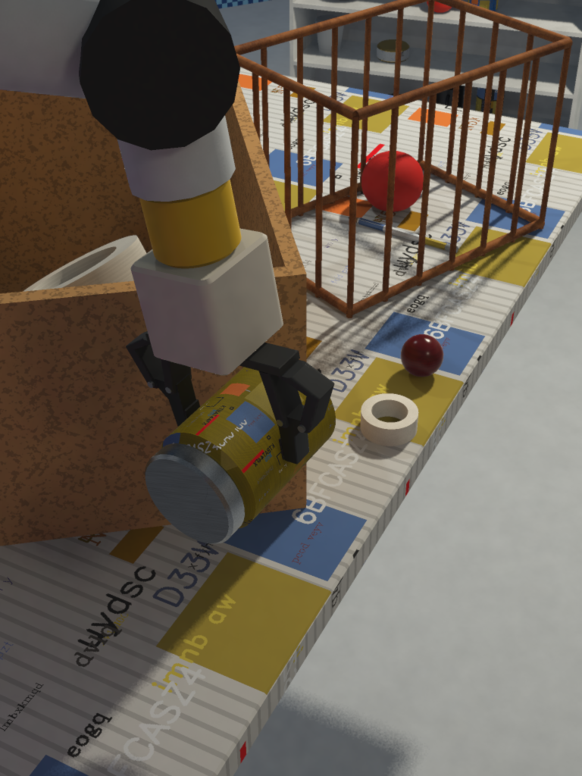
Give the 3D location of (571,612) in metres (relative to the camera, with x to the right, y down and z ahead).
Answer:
(0.502, 0.403, 1.922)

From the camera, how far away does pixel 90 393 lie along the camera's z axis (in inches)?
30.05

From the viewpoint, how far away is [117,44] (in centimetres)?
48.2

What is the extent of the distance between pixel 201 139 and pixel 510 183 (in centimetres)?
77.5

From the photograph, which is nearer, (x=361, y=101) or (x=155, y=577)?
(x=155, y=577)

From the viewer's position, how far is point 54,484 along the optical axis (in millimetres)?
808

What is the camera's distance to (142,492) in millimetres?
828

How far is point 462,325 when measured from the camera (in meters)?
1.074

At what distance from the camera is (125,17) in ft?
1.560

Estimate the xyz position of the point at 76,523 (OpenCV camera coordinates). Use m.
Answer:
(-0.167, 0.105, 0.835)

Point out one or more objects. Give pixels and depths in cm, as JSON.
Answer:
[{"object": "pencil", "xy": [404, 234], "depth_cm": 120.9}, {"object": "jar", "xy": [226, 461], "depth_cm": 61.7}]

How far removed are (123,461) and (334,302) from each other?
362 mm

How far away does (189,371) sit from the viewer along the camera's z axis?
2.195 ft

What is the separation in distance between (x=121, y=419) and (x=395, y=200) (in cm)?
56.1

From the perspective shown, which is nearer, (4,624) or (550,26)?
(4,624)

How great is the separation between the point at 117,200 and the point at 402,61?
187.8 cm

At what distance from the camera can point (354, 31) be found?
2914 millimetres
